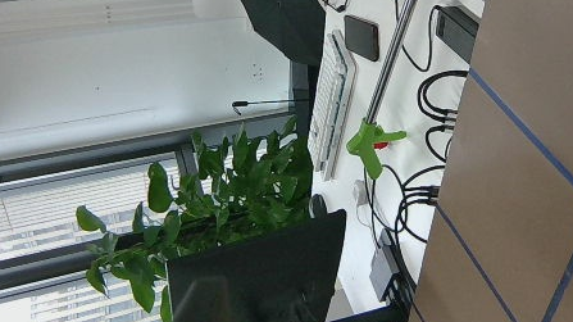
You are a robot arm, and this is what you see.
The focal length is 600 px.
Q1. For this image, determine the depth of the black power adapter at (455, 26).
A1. 33.2 in.

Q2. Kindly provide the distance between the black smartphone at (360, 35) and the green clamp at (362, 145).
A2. 10.2 in.

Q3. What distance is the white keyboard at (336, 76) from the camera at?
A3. 52.2 in.

